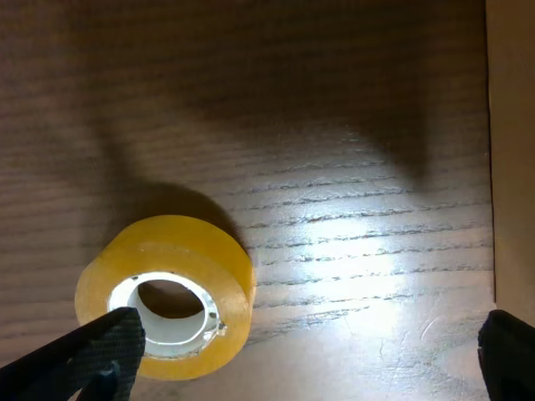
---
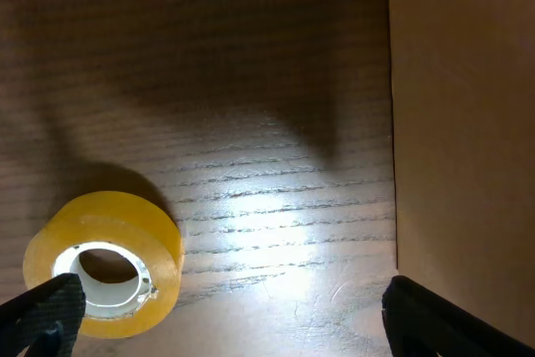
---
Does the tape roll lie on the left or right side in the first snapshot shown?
left
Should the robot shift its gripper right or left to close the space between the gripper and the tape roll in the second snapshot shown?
left
